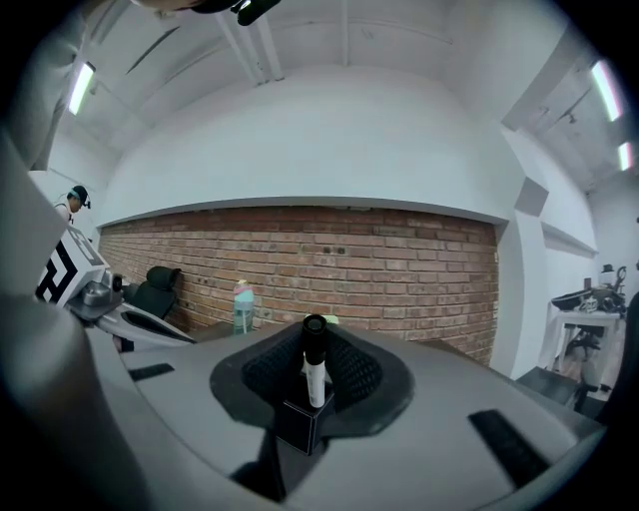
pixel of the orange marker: not in the image
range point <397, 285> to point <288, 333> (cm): 73.2
